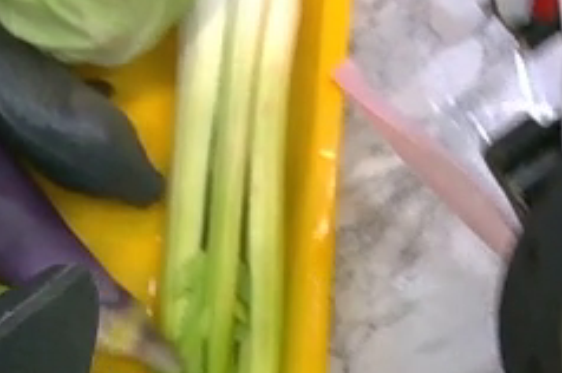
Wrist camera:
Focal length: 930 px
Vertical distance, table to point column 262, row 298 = 1.1 in
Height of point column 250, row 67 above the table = 1.4 in
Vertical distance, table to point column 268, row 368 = 1.2 in
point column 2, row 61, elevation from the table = 2.1 in
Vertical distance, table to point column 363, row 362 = 0.0 in
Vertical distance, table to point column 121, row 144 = 1.5 in
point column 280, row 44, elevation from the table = 1.4 in
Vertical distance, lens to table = 16.7 in
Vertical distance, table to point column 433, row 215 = 0.0 in
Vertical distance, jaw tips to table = 10.9 in
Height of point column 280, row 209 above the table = 1.1 in
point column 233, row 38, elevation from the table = 1.5 in
